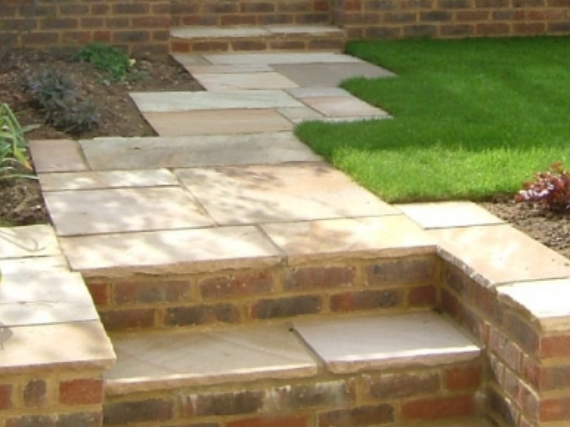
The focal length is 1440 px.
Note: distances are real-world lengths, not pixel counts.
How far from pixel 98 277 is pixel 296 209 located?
0.93m

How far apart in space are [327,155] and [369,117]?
860mm

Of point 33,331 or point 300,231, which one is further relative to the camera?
point 300,231

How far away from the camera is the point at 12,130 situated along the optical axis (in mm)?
5027

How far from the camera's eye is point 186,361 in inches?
155

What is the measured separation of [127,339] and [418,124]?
7.76 feet

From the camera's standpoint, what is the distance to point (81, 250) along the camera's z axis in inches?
169

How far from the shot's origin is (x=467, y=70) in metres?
7.64

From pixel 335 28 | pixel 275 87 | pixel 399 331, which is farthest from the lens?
pixel 335 28

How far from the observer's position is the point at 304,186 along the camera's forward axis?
5154 millimetres

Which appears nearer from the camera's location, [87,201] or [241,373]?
[241,373]

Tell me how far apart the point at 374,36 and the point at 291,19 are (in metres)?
0.57

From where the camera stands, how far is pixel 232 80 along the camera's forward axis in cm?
745

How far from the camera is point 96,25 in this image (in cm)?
815

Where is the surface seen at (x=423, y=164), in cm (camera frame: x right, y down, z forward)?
(51, -18, 538)

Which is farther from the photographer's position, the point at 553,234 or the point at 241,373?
the point at 553,234

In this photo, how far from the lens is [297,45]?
28.1ft

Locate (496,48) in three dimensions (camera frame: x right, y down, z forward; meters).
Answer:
(1.24, -0.97, 8.45)

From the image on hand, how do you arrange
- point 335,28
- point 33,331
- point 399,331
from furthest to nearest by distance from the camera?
point 335,28, point 399,331, point 33,331

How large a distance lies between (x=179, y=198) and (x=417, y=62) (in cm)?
313

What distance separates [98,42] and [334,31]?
1467 mm

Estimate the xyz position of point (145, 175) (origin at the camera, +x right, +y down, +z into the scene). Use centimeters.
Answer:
(-52, -14, 537)

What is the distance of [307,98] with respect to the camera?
6939 millimetres
